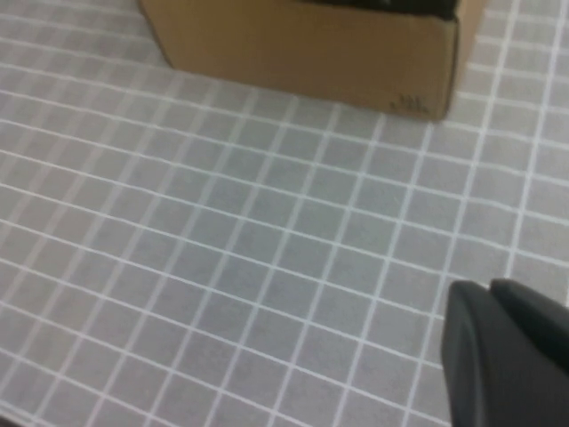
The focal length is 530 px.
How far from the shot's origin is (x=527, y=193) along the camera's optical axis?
48.2cm

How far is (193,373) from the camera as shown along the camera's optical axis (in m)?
0.453

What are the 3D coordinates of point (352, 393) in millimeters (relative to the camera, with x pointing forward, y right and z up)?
(423, 60, -137)

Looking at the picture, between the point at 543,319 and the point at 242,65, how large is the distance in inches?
20.22

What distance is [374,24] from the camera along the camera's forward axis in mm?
445

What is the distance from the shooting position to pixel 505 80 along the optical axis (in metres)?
0.544

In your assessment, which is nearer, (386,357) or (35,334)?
(386,357)

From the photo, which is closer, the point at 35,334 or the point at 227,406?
the point at 227,406

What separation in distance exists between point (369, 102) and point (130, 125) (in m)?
0.264

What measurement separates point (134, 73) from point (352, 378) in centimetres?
43.0

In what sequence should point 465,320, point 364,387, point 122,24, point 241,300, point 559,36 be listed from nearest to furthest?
point 465,320 < point 364,387 < point 241,300 < point 559,36 < point 122,24

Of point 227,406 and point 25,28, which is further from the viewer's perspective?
point 25,28

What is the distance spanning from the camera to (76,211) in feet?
1.825

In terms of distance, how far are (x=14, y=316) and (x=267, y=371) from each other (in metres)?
0.250

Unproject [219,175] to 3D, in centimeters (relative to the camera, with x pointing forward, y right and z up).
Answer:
(54.8, -5.9, 4.5)

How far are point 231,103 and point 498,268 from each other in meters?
0.321

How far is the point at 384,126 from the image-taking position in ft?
1.780

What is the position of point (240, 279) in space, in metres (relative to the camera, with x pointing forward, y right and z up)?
(0.488, -0.033, -0.055)

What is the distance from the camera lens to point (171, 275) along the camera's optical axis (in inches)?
19.78

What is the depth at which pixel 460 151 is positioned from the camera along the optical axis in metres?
0.514

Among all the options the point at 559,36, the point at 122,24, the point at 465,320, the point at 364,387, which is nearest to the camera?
the point at 465,320

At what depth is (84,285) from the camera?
513 mm

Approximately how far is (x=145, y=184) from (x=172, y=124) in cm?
7.9
